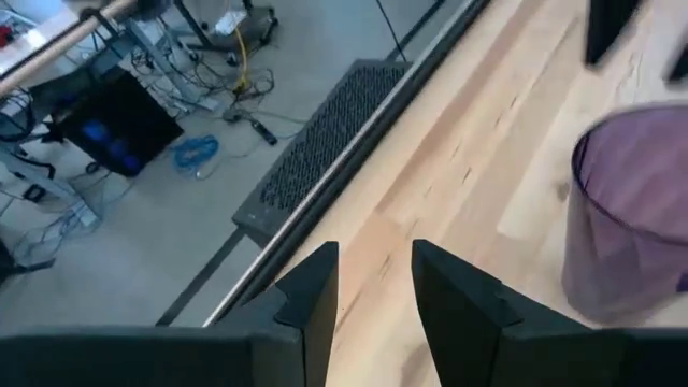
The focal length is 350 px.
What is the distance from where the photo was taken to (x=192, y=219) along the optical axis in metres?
1.75

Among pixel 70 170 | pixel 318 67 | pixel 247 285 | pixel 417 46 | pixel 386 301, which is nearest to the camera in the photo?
pixel 386 301

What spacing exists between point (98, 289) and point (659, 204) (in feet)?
6.86

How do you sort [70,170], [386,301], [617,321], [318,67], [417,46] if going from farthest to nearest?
[70,170], [318,67], [417,46], [386,301], [617,321]

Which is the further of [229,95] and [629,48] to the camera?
[229,95]

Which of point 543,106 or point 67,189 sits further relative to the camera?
point 67,189

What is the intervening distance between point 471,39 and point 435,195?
0.990 ft

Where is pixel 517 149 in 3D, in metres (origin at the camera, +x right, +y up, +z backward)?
(0.194, 0.053, -0.394)

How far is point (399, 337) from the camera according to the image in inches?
12.49

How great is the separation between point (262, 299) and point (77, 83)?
246.4 cm

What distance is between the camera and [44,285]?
1858mm

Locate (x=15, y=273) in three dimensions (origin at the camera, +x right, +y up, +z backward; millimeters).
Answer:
(-1929, -446, -2007)

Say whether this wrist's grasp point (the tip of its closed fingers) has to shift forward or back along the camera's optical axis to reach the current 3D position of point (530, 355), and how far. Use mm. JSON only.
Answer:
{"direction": "back", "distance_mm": 60}

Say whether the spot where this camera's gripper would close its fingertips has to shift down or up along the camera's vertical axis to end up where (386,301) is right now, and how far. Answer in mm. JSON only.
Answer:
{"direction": "down", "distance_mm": 84}

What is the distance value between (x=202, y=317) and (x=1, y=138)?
1.53m

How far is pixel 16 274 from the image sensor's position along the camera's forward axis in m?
2.01

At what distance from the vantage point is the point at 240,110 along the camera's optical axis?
7.234ft

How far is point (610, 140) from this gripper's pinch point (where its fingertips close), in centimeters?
17.9

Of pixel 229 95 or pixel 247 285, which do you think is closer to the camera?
pixel 247 285

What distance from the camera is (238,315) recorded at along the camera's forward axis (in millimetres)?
62

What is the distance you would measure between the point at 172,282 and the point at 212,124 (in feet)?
3.61

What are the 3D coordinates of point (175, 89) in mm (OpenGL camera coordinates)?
(-1242, 777, -2510)

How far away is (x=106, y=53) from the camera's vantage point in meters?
1.99

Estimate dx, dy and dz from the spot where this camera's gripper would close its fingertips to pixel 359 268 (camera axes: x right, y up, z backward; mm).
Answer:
(3, -57, -263)

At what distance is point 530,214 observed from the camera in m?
0.34

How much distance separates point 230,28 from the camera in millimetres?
2660

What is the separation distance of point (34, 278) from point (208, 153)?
3.850 feet
